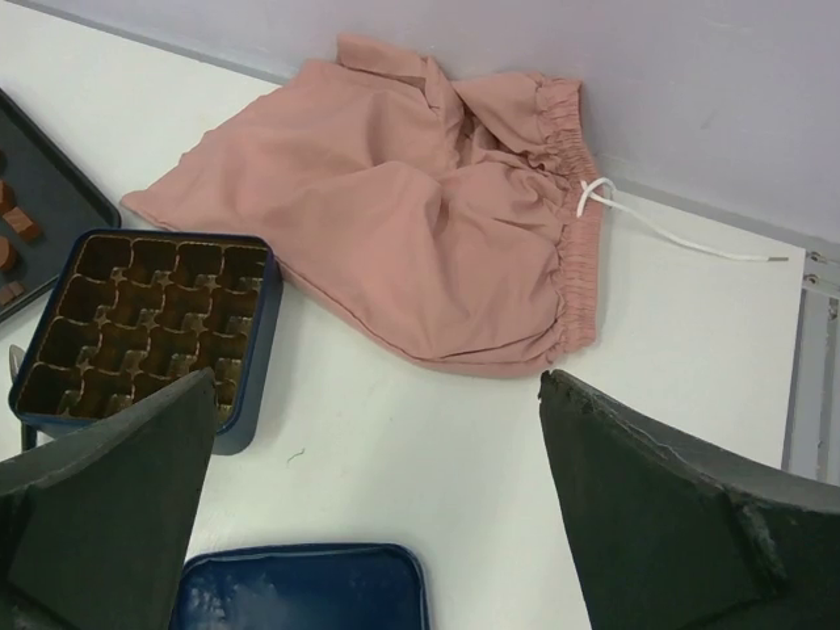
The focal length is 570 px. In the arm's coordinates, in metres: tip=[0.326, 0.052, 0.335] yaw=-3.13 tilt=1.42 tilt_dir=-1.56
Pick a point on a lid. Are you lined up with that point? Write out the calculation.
Lid: pixel (297, 587)
Going straight down, the gripper lands at: (384, 556)
Gap right in the picture: about -0.064 m
Gap up in the picture: about -0.020 m
Picture right, in the arm's axes = (cos(yaw), sin(yaw)) = (cos(-3.13), sin(-3.13)) = (-1.000, -0.012)
Picture up, in the arm's axes = (-sin(yaw), cos(yaw)) = (0.012, -1.000)
Move = gap right * picture right + gap up * picture up = -0.064 * (-1.000, -0.012) + (-0.020) * (0.012, -1.000) = (0.064, 0.021) m
Target = tip + move = (0.326, 0.052) + (0.064, 0.021) = (0.390, 0.073) m
Length of the move = sqrt(0.064^2 + 0.021^2) = 0.067 m
Lined up (within 0.02 m)? 0.067 >= 0.02, so no
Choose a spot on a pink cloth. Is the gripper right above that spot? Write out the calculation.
Pink cloth: pixel (402, 173)
Going straight down, the gripper lands at: (384, 556)
Gap right in the picture: about 0.019 m
Gap up in the picture: about 0.334 m
Picture right, in the arm's axes = (cos(yaw), sin(yaw)) = (cos(-3.13), sin(-3.13)) = (-1.000, -0.012)
Picture up, in the arm's axes = (-sin(yaw), cos(yaw)) = (0.012, -1.000)
Move = gap right * picture right + gap up * picture up = 0.019 * (-1.000, -0.012) + 0.334 * (0.012, -1.000) = (-0.015, -0.334) m
Target = tip + move = (0.326, 0.052) + (-0.015, -0.334) = (0.311, -0.282) m
Length of the move = sqrt((-0.015)^2 + (-0.334)^2) = 0.334 m
Lined up (within 0.02 m)? 0.334 >= 0.02, so no
